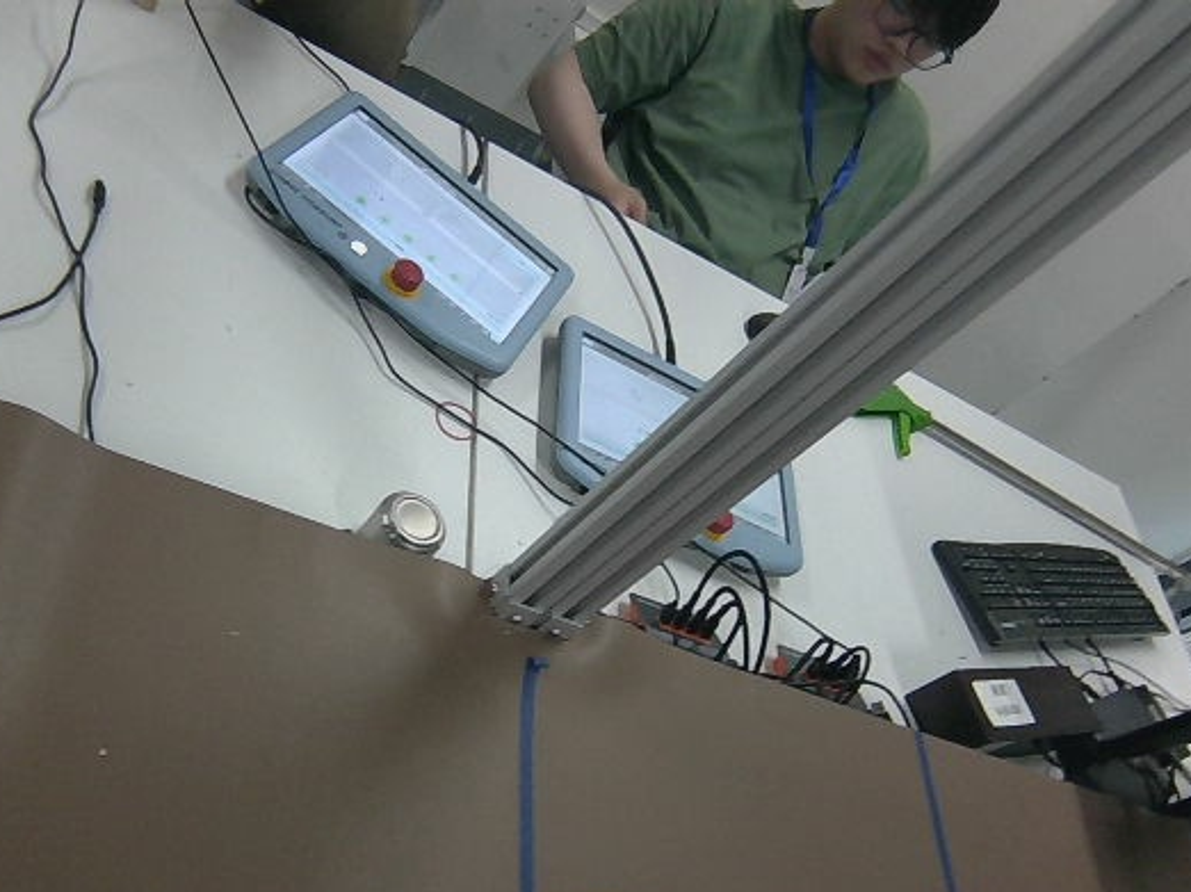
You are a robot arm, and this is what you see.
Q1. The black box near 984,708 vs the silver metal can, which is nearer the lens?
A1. The silver metal can

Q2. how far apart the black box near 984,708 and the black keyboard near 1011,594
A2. 30.5 cm

